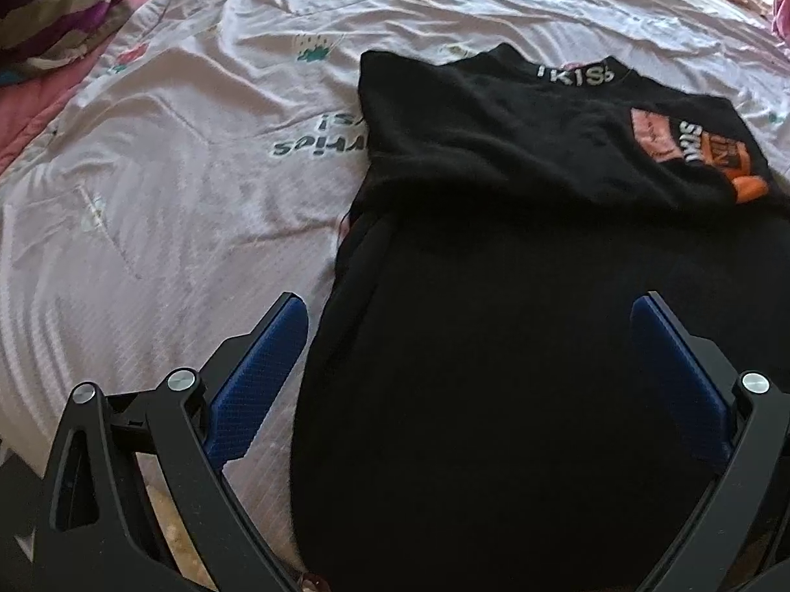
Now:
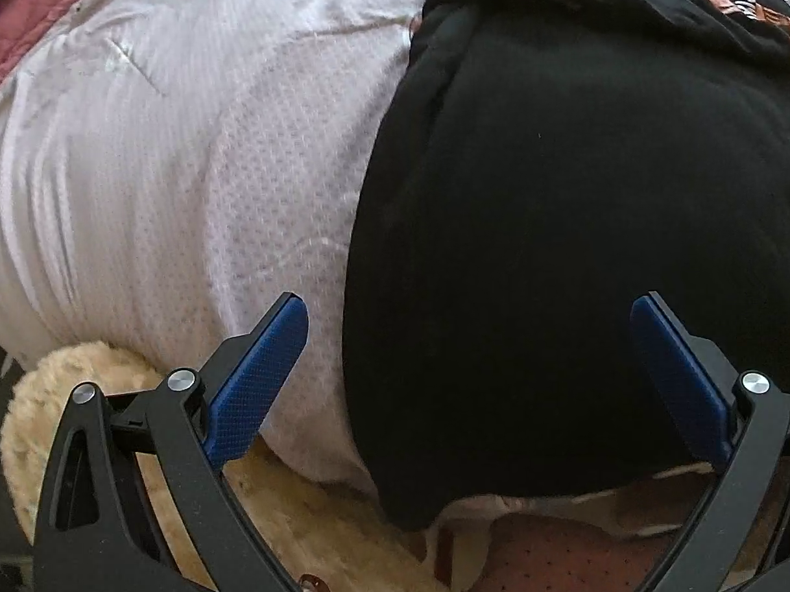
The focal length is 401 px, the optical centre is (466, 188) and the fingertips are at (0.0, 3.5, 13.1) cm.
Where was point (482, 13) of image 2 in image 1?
[398, 225]
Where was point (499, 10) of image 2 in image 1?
[416, 216]
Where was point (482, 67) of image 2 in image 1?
[391, 295]
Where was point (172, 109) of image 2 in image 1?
[143, 294]
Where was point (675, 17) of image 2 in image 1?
[599, 192]
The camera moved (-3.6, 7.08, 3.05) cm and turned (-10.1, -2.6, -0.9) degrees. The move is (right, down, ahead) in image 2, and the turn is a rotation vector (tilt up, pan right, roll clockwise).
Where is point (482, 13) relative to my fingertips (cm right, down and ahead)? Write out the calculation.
In image 1: (398, 225)
Lens distortion: too large to triangulate
Depth ≈ 19.9 cm
Right of the camera ≈ 0.9 cm
Down from the camera ≈ -9.4 cm
Offset = (right, down, depth) - fingertips = (0.9, -9.4, 19.9) - (0.0, 3.5, 13.1) = (0.9, -12.9, 6.8) cm
Would the fingertips close on that exact spot? no
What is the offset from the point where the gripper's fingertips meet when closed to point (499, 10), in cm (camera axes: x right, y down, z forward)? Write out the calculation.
In image 1: (416, 216)
Lens distortion: too large to triangulate
Depth ≈ 20.3 cm
Right of the camera ≈ 1.8 cm
Down from the camera ≈ -9.7 cm
Offset = (right, down, depth) - fingertips = (1.8, -9.7, 20.3) - (0.0, 3.5, 13.1) = (1.8, -13.2, 7.2) cm
Would the fingertips close on that exact spot? no
